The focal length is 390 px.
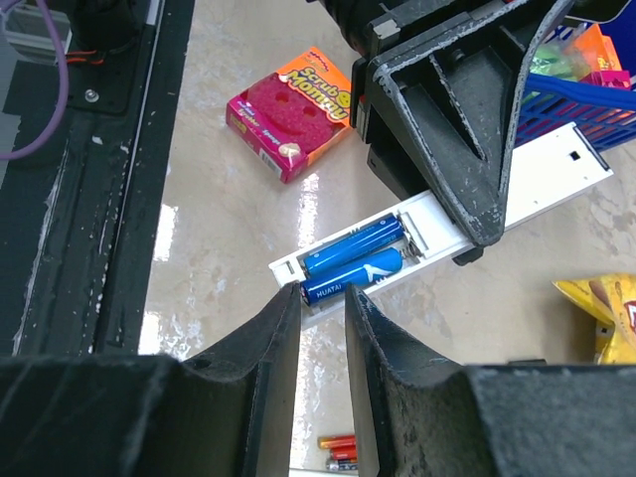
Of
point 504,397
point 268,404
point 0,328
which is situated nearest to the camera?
point 504,397

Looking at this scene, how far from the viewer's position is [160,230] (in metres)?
0.415

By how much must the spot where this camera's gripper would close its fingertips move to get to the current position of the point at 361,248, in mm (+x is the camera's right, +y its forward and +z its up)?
(16, 11, 16)

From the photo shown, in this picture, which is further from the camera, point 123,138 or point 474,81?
point 123,138

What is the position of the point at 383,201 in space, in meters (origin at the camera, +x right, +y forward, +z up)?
(0.070, 0.480, 0.053)

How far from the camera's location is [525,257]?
504mm

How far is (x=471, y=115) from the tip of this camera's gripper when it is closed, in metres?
0.098

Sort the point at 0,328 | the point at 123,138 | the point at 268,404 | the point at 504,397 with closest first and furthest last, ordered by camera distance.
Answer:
the point at 504,397
the point at 268,404
the point at 0,328
the point at 123,138

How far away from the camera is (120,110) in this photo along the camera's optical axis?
0.431 m

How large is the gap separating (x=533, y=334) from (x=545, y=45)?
0.334m

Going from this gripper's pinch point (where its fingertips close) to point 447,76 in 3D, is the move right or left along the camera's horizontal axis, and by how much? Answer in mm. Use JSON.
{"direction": "right", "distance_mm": 55}

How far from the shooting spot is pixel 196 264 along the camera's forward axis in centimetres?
41.3

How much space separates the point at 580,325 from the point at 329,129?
40.2cm

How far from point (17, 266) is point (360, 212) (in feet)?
1.168

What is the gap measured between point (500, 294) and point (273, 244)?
28.5 cm

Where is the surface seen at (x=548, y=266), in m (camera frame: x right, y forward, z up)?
(0.291, 0.508, -0.029)

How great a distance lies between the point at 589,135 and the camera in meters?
0.426

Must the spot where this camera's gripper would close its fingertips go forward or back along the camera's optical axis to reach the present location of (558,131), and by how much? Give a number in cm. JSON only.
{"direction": "forward", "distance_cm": 2.1}

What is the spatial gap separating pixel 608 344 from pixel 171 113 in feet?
1.761

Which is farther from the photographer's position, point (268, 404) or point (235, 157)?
point (235, 157)

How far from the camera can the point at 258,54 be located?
19.54 inches

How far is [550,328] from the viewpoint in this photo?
485mm

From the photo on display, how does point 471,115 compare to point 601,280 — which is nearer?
point 471,115

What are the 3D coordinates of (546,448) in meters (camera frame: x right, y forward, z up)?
(0.017, 0.030, -0.016)

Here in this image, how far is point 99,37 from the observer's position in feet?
1.374

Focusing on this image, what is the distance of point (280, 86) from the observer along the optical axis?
443 millimetres

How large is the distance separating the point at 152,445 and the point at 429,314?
1.468ft
